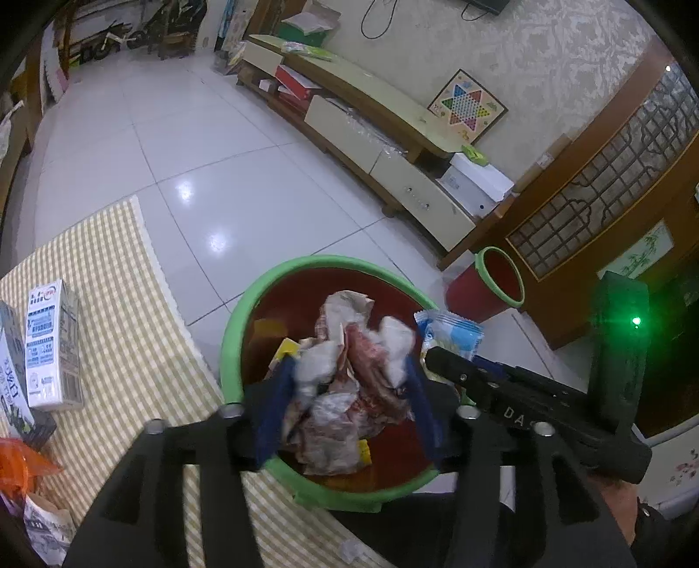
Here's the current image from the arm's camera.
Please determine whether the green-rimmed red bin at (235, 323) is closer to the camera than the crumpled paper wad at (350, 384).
no
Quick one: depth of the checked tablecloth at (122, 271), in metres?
0.196 m
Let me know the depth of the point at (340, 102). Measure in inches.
39.9 in
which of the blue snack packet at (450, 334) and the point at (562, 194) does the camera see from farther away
the point at (562, 194)
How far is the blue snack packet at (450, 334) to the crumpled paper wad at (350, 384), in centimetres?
9.3 cm
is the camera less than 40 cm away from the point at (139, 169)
no
